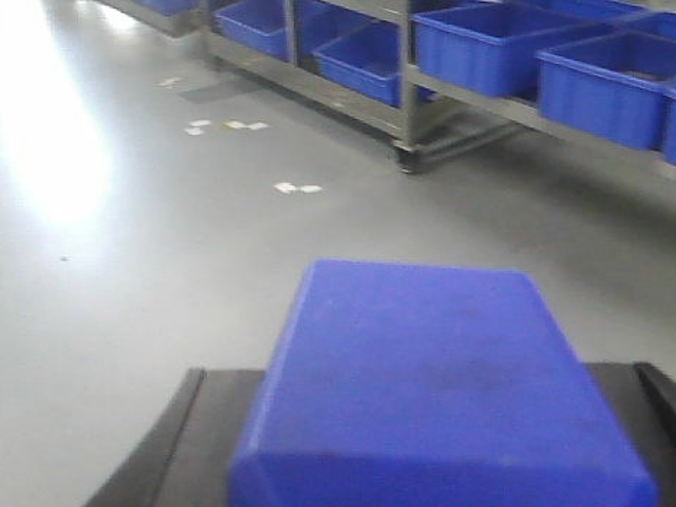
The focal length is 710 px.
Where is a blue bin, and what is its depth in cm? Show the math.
Position in the image: (430, 445)
Edges: (245, 425), (618, 425)
Span in the image = 618 - 245 = 373 px
True span ~ 4.3 cm
Depth = focal length * true span / span in the image = 710 * 4.3 / 373 = 8.2 cm
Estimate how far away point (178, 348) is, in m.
1.633
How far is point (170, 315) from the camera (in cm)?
173.2
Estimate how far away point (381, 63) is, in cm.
280.4
